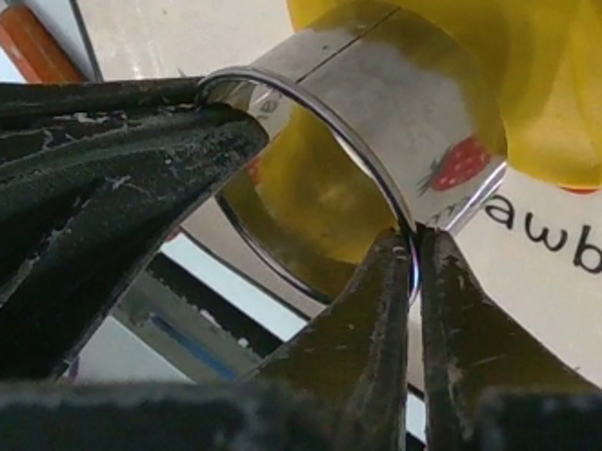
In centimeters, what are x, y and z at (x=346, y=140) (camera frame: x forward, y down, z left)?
(13.5, -1.5, -0.8)

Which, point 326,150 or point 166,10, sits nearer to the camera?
point 326,150

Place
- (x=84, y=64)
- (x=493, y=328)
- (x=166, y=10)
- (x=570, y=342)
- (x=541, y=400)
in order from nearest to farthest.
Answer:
(x=541, y=400)
(x=493, y=328)
(x=570, y=342)
(x=166, y=10)
(x=84, y=64)

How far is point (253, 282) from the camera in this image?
14.66 inches

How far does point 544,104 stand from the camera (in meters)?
0.16

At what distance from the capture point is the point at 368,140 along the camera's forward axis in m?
0.14

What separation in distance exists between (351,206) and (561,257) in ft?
0.19

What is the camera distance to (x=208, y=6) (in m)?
0.23

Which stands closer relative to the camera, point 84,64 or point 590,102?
point 590,102

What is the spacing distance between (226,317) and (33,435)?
1.322ft

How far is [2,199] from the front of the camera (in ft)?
0.48

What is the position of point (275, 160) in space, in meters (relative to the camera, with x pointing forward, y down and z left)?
(0.178, -0.015, 0.005)

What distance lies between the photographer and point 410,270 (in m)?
0.12

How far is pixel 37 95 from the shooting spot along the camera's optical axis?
0.15 meters

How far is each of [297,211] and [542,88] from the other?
6.2cm

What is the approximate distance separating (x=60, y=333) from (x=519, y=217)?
111 millimetres

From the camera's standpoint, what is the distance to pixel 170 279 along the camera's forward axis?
0.46 metres

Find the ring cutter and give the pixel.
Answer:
(370, 77)
